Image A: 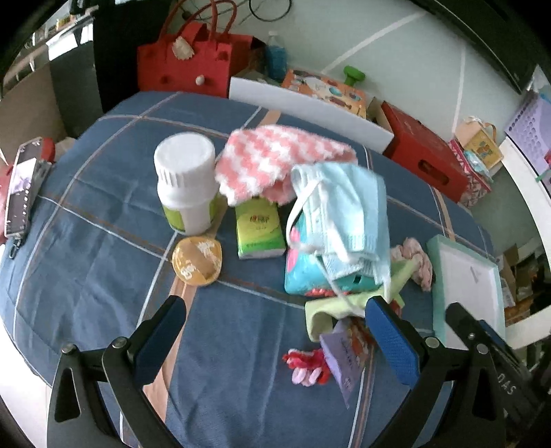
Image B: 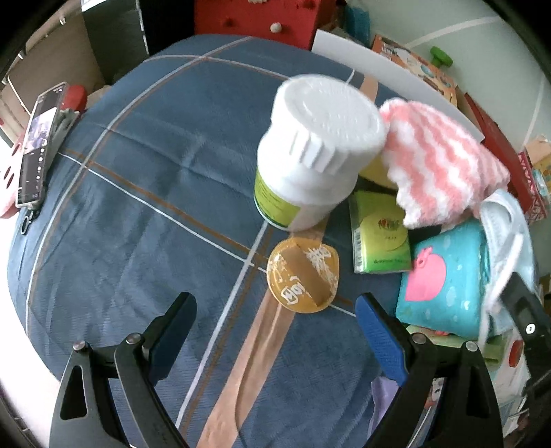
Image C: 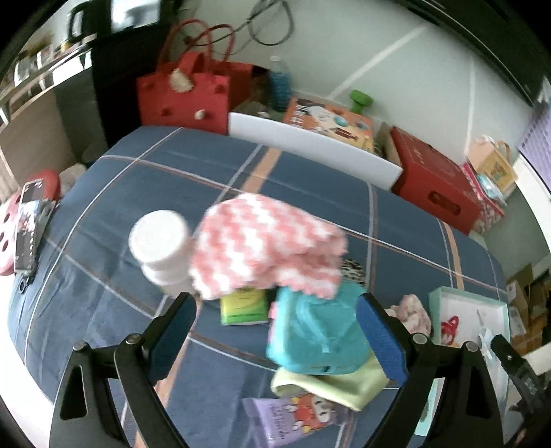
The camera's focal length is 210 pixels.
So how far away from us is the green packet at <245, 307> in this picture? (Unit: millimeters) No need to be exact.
~208 mm
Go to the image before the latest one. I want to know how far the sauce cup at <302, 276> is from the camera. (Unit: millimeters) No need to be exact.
~135 mm
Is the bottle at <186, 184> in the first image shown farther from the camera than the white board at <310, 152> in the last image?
No
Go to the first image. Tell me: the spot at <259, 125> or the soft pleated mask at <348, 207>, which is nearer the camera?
The soft pleated mask at <348, 207>
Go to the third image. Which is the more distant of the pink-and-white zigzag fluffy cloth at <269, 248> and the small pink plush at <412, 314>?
The small pink plush
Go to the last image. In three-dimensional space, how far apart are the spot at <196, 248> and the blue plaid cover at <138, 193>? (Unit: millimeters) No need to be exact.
~215 mm
